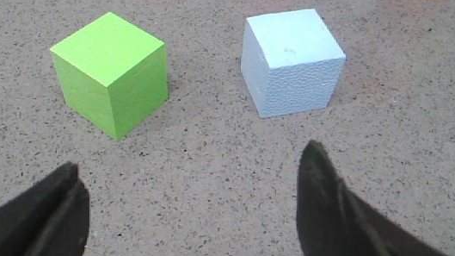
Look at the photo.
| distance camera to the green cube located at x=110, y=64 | 29.8 cm |
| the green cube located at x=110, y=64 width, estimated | 8.9 cm |
